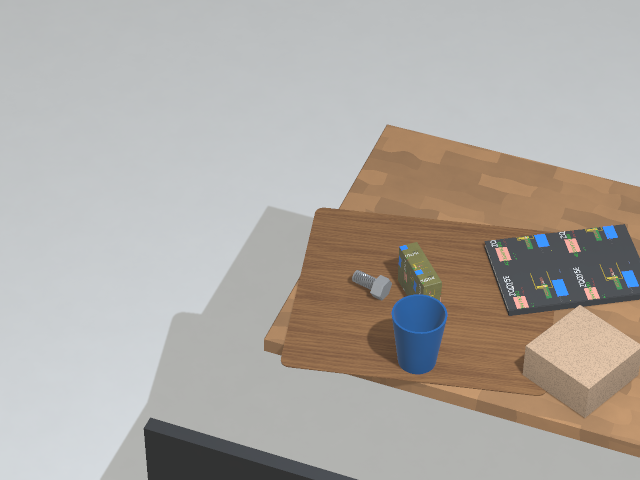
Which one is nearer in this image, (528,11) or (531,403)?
(531,403)

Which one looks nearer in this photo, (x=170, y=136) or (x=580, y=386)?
(x=580, y=386)

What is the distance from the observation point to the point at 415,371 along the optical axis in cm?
281.8

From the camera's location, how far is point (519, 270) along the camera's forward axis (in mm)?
2965

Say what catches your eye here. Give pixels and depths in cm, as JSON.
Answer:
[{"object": "bolt", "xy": [373, 284], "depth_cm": 291.9}, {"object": "book", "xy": [565, 269], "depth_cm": 296.7}]

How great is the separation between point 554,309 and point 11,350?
133.3 cm

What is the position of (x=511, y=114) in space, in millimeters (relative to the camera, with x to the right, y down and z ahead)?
(426, -279, 4393)

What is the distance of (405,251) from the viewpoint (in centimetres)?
290.9

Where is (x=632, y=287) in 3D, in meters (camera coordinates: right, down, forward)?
(0.465, 0.071, 2.939)

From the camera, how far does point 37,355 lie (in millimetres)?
3840

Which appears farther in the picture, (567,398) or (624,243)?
(624,243)

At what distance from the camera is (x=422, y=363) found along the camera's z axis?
280.4 centimetres

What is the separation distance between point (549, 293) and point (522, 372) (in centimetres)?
15.8

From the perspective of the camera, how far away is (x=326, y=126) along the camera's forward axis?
4359 millimetres

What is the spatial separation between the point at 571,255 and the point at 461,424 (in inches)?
31.54

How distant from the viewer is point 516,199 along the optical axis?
3.104 m

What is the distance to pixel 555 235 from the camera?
3.022m

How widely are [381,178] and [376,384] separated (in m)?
0.749
